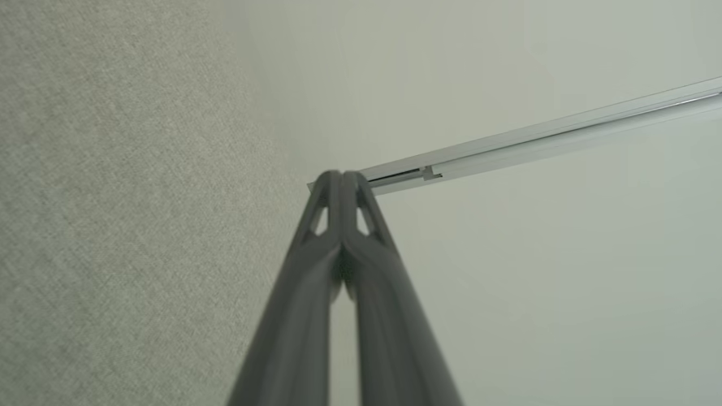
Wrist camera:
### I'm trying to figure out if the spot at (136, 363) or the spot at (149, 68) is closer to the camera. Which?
The spot at (136, 363)

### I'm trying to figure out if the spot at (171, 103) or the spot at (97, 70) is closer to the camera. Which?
The spot at (97, 70)

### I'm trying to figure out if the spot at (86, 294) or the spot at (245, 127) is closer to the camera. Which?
The spot at (86, 294)

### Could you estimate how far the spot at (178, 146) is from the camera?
0.235 m

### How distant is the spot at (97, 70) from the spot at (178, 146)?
0.061 m

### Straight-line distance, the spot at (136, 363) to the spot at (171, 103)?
0.145 m

